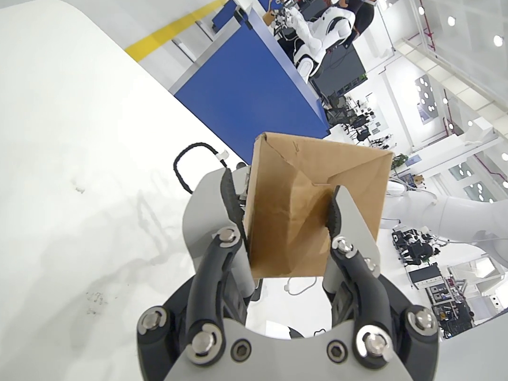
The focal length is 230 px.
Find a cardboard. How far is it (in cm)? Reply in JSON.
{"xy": [295, 174], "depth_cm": 12.0}
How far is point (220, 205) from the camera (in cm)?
10.0
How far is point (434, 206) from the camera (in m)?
0.473
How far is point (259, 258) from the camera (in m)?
0.128
